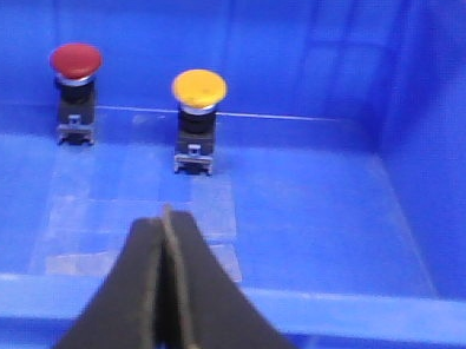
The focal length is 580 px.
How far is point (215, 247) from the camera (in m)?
0.372
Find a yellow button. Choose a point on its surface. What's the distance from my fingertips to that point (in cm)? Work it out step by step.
Where the fingertips would meet: pixel (164, 257), depth: about 11.7 cm
Yellow button: pixel (199, 87), depth: about 39.1 cm
Forward = object depth - fingertip depth = 39.1 - 11.7 = 27.4 cm
Right of the fingertips: about 2.6 cm
Down from the fingertips: about -4.1 cm
Distance = sqrt(forward^2 + right^2 + down^2) = sqrt(27.4^2 + 2.6^2 + (-4.1)^2) = 27.8 cm
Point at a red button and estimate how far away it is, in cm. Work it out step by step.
Pixel: (74, 60)
Edge pixels: (50, 61), (102, 61)
Size in the image = 102 - 50 = 52 px
Actual size: about 3.7 cm
Depth = focal length * actual size / size in the image = 580 * 3.7 / 52 = 41.3 cm
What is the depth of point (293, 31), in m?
0.430
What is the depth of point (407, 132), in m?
0.403
